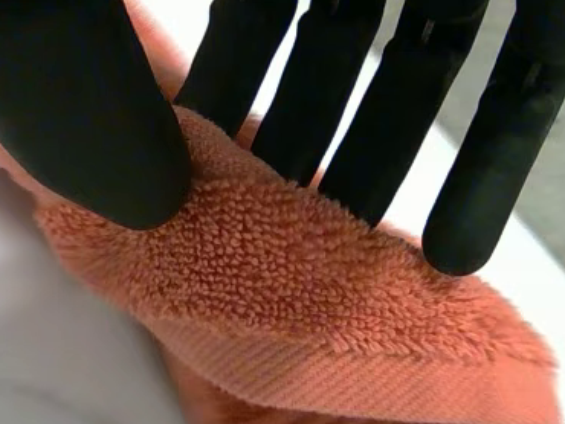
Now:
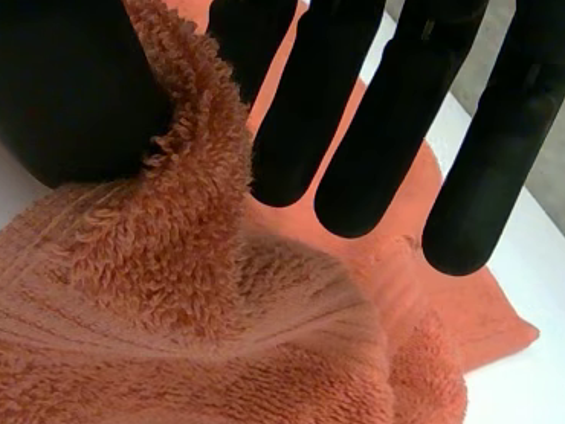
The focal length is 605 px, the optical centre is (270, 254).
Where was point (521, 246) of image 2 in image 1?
[533, 306]
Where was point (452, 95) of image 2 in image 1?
[440, 128]
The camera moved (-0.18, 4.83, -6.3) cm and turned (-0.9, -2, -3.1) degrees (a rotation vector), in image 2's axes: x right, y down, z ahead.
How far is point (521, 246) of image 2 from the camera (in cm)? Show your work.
Match in image 1: (533, 306)
Lens distortion: small
With the camera's turn undone = (533, 306) rotated by (0.9, 2, 3.1) degrees = (555, 312)
Shift in y = 312 - 246 = 66 px
Pixels from centre = 312 - 254 = 58 px
Depth = (focal length * move down - pixels from centre * move ahead) / shift = (605 * 4.83 - 58 * (-6.3)) / 66 = (2922.15 - (-365.4)) / 66 = 3287.55 / 66 = 49.8 cm
